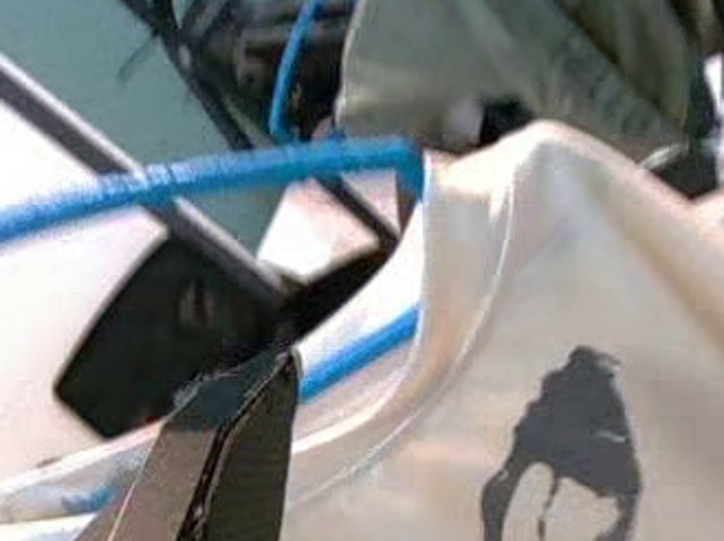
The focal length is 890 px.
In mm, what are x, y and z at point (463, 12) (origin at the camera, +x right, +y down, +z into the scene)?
(64, -164, 562)

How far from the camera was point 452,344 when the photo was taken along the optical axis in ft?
0.635

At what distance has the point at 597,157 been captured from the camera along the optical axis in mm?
181

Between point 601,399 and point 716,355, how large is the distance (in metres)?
0.029

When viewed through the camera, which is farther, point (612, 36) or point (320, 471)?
point (612, 36)

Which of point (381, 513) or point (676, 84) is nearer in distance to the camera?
point (381, 513)

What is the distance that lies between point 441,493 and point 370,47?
1.311 feet

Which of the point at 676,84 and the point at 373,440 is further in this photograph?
the point at 676,84

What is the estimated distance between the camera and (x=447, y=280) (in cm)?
18.4

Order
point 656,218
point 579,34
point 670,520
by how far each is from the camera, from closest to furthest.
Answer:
point 656,218 < point 670,520 < point 579,34

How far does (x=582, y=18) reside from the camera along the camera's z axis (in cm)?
57.3

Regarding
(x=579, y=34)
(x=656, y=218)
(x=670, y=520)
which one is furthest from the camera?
(x=579, y=34)

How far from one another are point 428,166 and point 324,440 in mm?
67

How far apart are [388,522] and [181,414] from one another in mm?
132

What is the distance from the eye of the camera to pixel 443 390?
201mm

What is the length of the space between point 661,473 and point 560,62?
401 mm

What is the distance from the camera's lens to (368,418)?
0.203 m

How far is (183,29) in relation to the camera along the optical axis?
69.2 centimetres

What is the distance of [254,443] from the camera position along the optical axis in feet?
0.318

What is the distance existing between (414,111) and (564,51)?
105 millimetres

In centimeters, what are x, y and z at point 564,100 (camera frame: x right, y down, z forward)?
(13.5, -11.4, 58.7)

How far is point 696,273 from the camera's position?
0.189 meters

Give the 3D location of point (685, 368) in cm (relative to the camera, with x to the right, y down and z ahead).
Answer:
(7.6, 2.3, 20.3)
